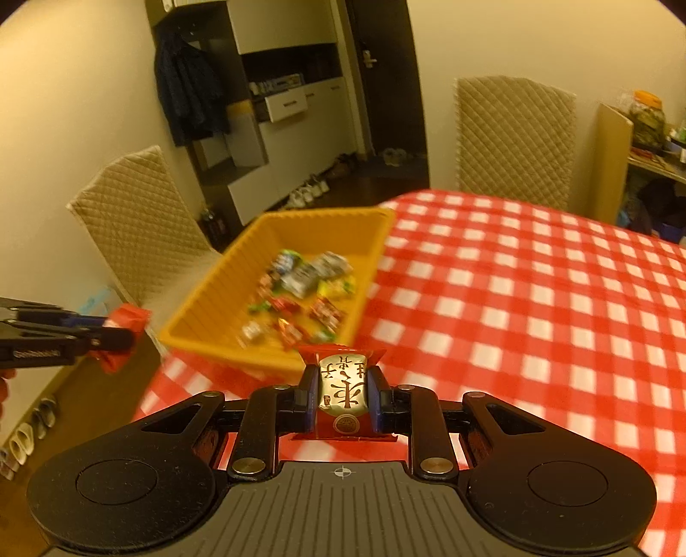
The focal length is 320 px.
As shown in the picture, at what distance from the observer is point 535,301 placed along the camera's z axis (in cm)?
34.2

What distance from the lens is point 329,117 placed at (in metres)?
2.559

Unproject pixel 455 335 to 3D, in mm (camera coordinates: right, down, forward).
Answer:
(122, 42, 331)

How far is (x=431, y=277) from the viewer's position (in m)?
0.408

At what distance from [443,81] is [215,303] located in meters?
1.244

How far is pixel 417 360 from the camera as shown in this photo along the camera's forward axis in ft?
1.043

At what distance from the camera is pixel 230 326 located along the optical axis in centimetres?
40.3

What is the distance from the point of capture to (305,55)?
7.358ft

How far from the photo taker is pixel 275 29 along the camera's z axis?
1759mm

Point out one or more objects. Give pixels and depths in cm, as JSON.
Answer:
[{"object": "red-checked table", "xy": [535, 291], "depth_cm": 35.2}, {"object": "orange tray", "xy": [206, 291], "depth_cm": 37.6}]

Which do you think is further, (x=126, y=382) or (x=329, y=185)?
(x=329, y=185)

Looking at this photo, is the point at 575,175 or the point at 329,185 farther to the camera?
the point at 329,185

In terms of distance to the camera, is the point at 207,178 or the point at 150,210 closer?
the point at 150,210

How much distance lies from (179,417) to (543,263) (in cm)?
46.0

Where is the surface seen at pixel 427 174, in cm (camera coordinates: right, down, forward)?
(73.4, -105.4, 255.6)

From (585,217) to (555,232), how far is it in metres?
0.929

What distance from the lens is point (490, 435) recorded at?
0.066 meters

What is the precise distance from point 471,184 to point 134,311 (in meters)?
1.139
